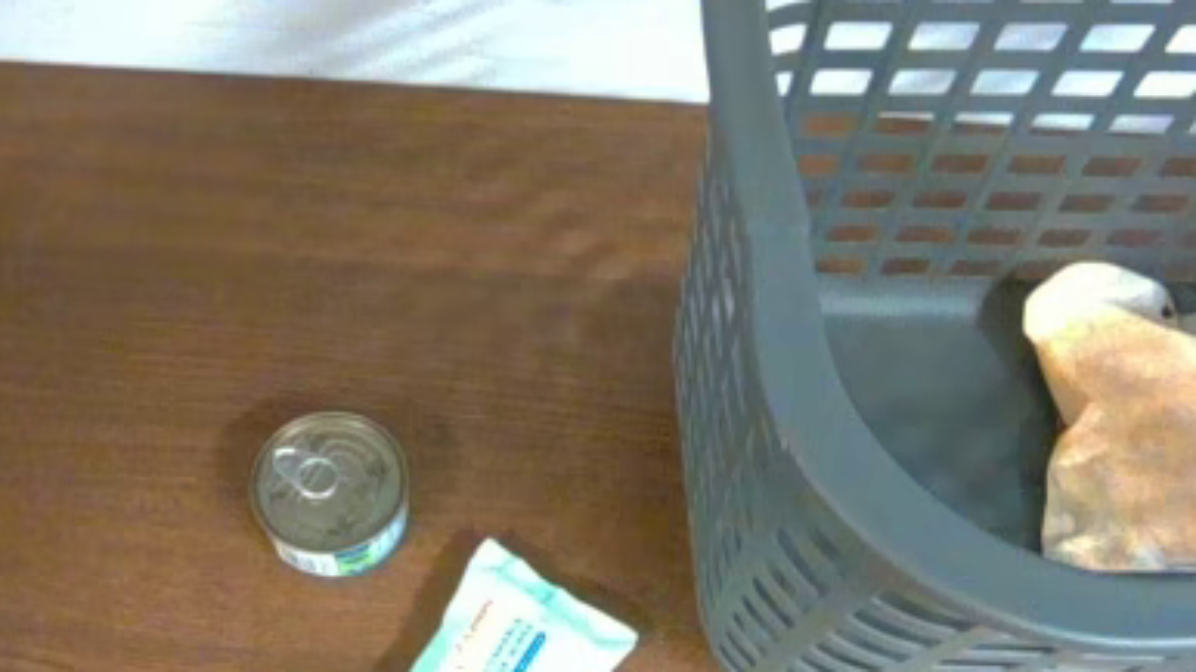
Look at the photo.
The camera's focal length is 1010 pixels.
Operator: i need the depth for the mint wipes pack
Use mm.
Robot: Looks like 450 mm.
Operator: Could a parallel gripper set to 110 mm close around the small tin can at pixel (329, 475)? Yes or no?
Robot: Yes
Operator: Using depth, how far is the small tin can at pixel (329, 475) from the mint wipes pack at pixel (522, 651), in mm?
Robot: Somewhere around 125 mm.
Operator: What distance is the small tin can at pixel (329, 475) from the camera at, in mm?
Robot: Estimated at 485 mm.
